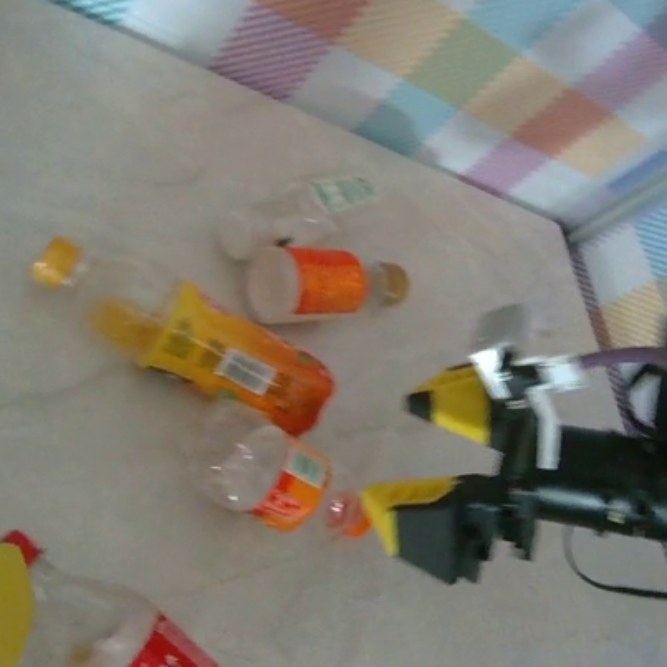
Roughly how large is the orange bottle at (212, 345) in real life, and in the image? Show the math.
Physical span ≈ 20.1 cm
Edge pixels: (32, 264), (328, 398)
Span in pixels = sqrt((328 - 32)^2 + (398 - 264)^2) = 325 px
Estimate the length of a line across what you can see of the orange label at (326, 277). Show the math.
Physical span ≈ 4.8 cm
Edge pixels: (326, 250), (326, 311)
Span in pixels = 311 - 250 = 61 px
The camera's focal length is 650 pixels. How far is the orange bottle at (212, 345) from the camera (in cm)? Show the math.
Distance = focal length * physical span / span in pixels = 650 * 20.1 / 325 = 40.2 cm
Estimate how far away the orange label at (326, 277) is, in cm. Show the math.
Distance = focal length * physical span / span in pixels = 650 * 4.8 / 61 = 51.1 cm
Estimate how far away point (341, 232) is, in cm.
62.3
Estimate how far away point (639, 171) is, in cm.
87.6
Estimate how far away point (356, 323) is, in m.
0.584
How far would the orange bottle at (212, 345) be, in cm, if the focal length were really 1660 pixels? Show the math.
Distance = focal length * physical span / span in pixels = 1660 * 20.1 / 325 = 102.7 cm
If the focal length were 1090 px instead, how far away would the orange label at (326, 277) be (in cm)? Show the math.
Distance = focal length * physical span / span in pixels = 1090 * 4.8 / 61 = 85.8 cm
